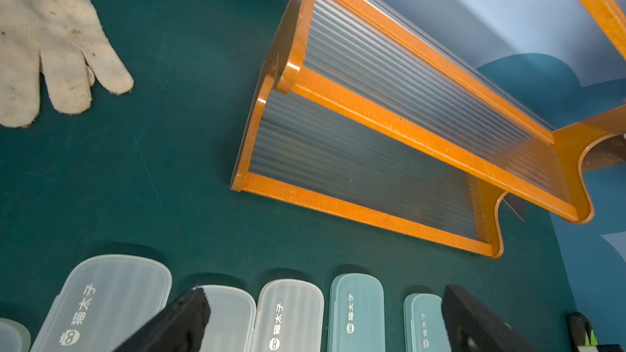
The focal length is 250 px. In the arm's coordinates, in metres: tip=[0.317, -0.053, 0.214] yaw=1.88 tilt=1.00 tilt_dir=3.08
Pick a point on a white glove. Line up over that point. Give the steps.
White glove: at (36, 28)
Where the gripper would land: (229, 279)
Offset right in the image ≈ -0.210 m
Offset up in the image ≈ 0.205 m
Image right, in the arm's axes = (cos(yaw), sin(yaw)) = (cos(1.88), sin(1.88)) = (-0.304, 0.953)
Image up, in the arm's axes = (-sin(yaw), cos(yaw)) = (-0.953, -0.304)
Move = offset right × image right + offset up × image up = -0.210 × (-0.304, 0.953) + 0.205 × (-0.953, -0.304) = (-0.132, -0.262) m
New position = tip + move = (0.317, -0.053) + (-0.132, -0.262) = (0.185, -0.315) m
Distance to move = √((-0.132)² + (-0.262)²) = 0.293 m
Lined up already (within 0.02 m)? 0.293 ≥ 0.02, so no
